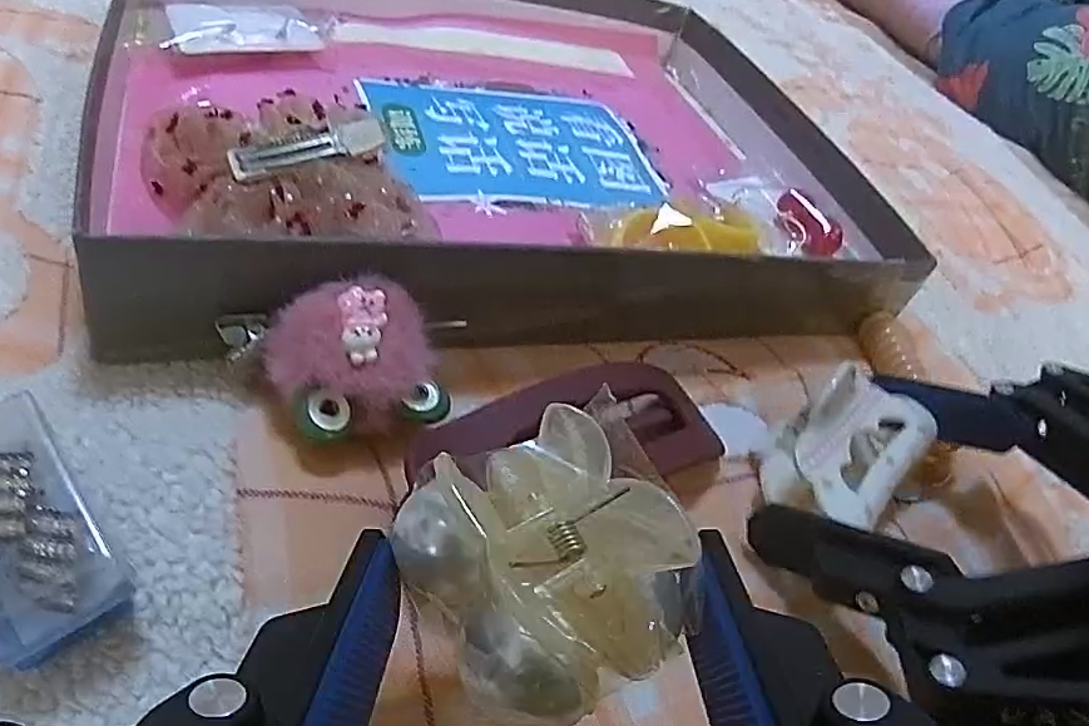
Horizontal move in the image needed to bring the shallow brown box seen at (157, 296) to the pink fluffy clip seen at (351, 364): right.
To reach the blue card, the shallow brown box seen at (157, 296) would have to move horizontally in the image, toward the right.
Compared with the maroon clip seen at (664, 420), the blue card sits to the left in the photo.
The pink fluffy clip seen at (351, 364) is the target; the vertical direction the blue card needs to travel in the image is down.
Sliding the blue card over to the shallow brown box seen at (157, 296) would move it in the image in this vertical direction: down.
